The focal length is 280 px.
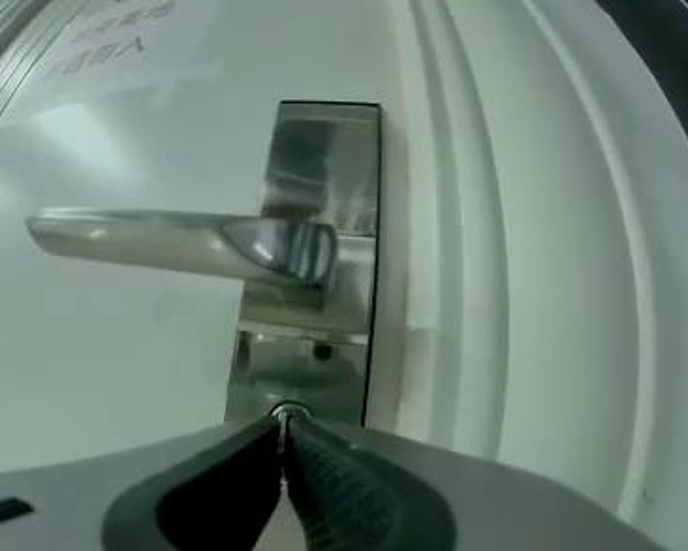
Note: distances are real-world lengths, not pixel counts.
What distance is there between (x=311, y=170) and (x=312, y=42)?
141 mm

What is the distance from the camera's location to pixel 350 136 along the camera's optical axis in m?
0.164

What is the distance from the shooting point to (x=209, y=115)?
6.87 inches

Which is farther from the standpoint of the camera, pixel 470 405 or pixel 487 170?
pixel 487 170

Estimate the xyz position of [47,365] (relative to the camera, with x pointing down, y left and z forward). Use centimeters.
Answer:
(6.1, 19.4, 12.1)

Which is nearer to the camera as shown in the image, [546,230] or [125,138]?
[546,230]

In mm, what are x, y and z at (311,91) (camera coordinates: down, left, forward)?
(-131, 19, 181)

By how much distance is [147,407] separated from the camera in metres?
0.122

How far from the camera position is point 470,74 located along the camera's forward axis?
148 mm

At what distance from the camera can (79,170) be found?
6.34 inches

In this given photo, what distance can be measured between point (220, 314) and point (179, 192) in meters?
0.086

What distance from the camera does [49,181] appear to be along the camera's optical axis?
0.158 meters

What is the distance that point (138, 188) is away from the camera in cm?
15.7

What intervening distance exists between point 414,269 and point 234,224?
0.089 m

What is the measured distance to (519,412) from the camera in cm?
9.8

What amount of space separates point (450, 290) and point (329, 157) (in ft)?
0.327

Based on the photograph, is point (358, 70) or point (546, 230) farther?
point (358, 70)
